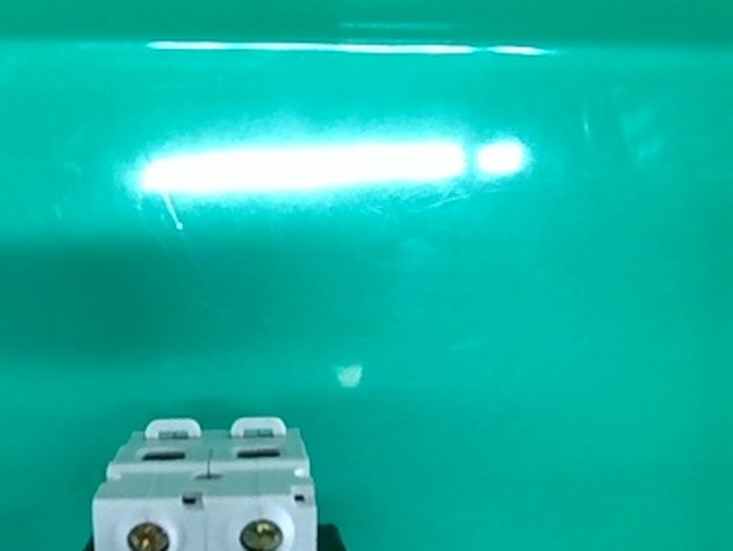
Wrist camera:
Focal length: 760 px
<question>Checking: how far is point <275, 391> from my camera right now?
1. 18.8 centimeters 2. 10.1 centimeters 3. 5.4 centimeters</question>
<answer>1</answer>
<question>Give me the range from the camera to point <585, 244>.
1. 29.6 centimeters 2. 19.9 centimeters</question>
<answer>2</answer>
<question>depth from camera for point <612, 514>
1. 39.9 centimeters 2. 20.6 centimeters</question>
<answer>2</answer>
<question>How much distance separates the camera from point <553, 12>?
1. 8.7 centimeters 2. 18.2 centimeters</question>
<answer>2</answer>
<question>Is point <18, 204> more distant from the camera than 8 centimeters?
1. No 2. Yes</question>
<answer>2</answer>
